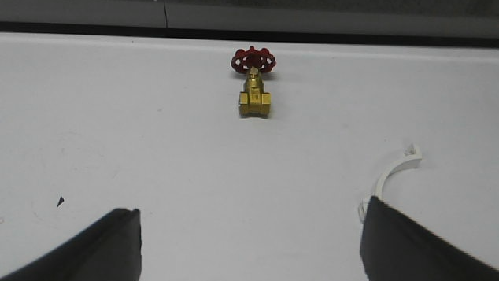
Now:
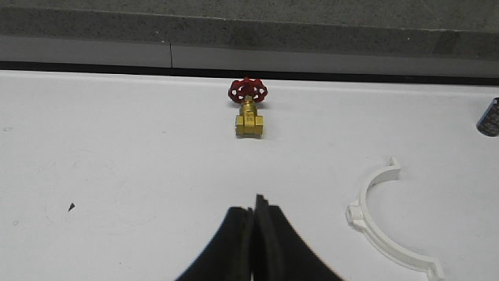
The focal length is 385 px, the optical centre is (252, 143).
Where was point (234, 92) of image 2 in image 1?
[237, 62]
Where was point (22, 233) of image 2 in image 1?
[8, 233]
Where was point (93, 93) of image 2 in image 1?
[79, 60]
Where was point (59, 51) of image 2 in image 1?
[37, 10]
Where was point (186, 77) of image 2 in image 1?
[184, 39]
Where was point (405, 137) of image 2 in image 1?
[429, 115]
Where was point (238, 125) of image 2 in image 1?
[242, 104]
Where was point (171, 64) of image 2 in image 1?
[166, 24]
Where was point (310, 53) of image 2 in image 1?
[326, 12]
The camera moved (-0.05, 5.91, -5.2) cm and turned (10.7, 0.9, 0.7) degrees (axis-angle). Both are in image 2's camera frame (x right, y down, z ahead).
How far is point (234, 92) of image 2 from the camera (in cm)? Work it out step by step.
Same point in image 1: (237, 62)
Lens distortion: small
Without the rotation = (237, 62) rotated by (-10.7, -0.9, -0.7) degrees = (231, 135)
Disparity in y = 135 − 92 = 43 px
Pixels from centre = 135 − 143 = -8 px
Depth = (focal length × move down − pixels from centre × move ahead) / disparity = (385 × 5.91 − (-8) × (-5.2)) / 43 = (2275.35 − 41.6) / 43 = 2233.75 / 43 = 51.9 cm
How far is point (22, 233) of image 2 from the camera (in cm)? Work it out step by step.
Same point in image 1: (8, 233)
Lens distortion: small
Without the rotation = (8, 233) rotated by (-10.7, -0.9, -0.7) degrees = (-15, 318)
Disparity in y = 318 − 233 = 85 px
Pixels from centre = 318 − 143 = 175 px
Depth = (focal length × move down − pixels from centre × move ahead) / disparity = (385 × 5.91 − 175 × (-5.2)) / 85 = (2275.35 − (-910)) / 85 = 3185.35 / 85 = 37.5 cm
